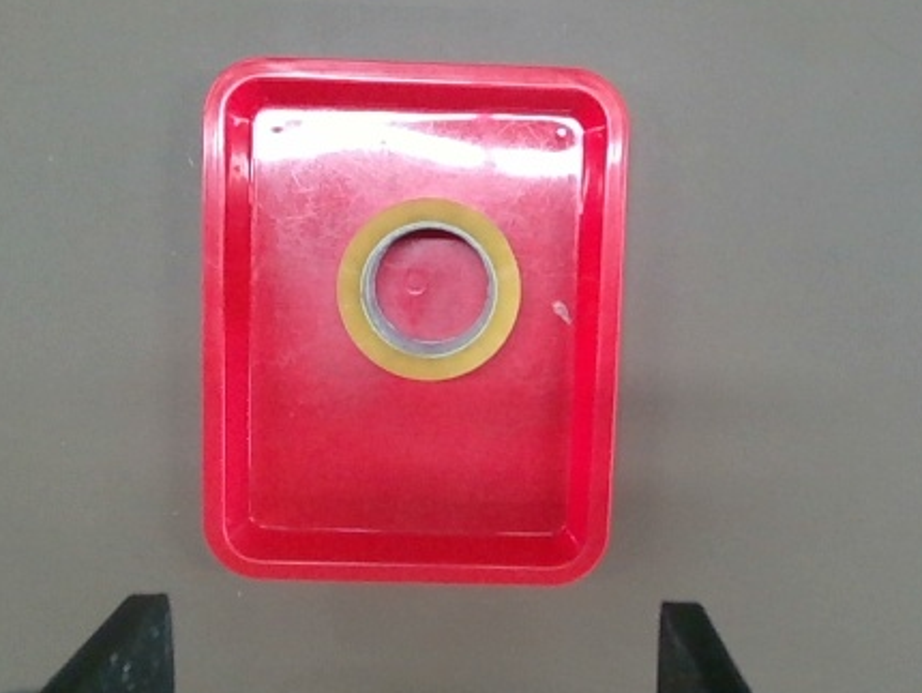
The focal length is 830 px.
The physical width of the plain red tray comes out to 26.4cm.
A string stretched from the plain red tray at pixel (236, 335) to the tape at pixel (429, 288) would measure 12.9cm.
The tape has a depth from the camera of 55.3cm.
